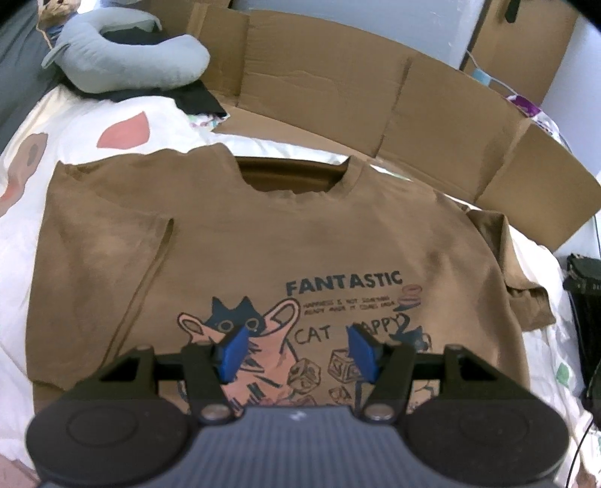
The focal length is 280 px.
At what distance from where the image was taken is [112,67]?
251 mm

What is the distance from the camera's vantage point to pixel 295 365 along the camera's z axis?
19.3cm

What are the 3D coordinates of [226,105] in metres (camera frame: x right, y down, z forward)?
(-0.149, -0.324, 0.494)

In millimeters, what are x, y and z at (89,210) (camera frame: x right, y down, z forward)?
(-199, -50, 206)

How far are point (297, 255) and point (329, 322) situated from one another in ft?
0.237

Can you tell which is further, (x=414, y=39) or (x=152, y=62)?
(x=414, y=39)

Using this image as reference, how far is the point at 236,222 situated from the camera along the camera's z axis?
268 millimetres

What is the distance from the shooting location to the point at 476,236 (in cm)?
35.1

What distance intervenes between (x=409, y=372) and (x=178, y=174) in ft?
0.922

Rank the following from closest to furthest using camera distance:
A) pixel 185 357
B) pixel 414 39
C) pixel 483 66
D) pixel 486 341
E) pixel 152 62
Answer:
pixel 185 357
pixel 486 341
pixel 152 62
pixel 414 39
pixel 483 66

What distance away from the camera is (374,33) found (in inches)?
12.45

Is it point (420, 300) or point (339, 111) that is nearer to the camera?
point (420, 300)

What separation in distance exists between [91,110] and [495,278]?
23.83 inches

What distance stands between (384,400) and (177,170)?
0.288 metres

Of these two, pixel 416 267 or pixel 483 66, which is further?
pixel 483 66

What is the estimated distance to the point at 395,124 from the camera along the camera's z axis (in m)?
0.412

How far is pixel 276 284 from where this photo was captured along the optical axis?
0.241 metres

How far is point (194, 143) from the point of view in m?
0.330

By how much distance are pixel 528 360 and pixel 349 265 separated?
263 millimetres

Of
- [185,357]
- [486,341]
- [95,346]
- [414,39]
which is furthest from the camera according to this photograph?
[414,39]

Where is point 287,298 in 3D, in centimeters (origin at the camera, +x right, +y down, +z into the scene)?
(-1.0, 3.0, 23.4)

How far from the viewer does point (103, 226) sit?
208 mm

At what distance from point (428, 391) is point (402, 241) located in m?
0.172
